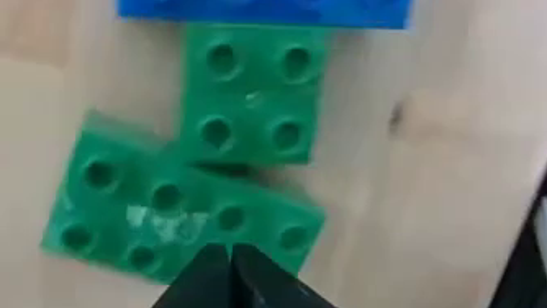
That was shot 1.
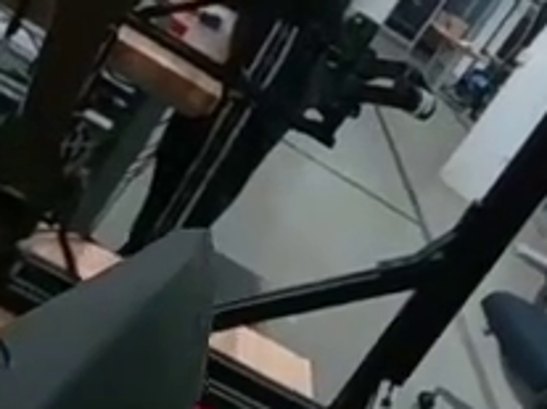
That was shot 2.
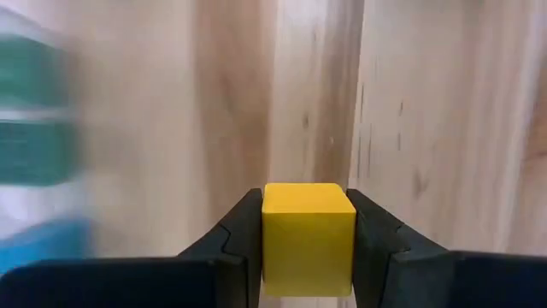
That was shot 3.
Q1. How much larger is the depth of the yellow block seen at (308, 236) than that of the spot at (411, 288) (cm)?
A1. 2.4

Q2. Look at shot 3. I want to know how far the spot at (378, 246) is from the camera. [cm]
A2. 6.9

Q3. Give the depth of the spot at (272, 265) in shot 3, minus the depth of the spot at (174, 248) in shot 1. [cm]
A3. -5.6

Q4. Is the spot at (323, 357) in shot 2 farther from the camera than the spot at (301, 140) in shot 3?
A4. Yes

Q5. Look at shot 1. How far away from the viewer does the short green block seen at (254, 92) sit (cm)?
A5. 12.9

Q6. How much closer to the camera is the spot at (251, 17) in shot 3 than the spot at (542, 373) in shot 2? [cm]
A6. 252.2

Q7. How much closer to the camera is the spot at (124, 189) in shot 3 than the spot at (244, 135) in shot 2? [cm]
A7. 185.8

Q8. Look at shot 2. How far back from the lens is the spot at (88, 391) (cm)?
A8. 7.3

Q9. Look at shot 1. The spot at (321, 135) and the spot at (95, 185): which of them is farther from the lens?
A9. spot at (321, 135)

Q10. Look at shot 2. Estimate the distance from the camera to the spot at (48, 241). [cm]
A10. 84.6

